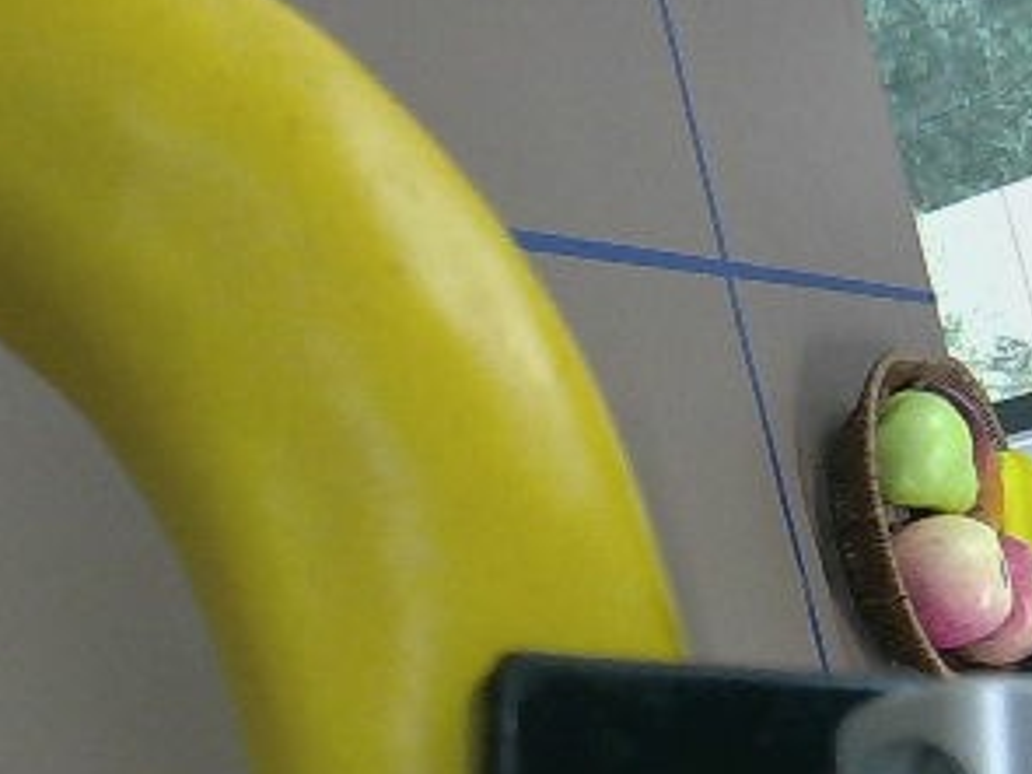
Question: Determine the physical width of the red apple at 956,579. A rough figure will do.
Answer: 61 mm.

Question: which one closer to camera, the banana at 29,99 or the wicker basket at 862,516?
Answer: The banana.

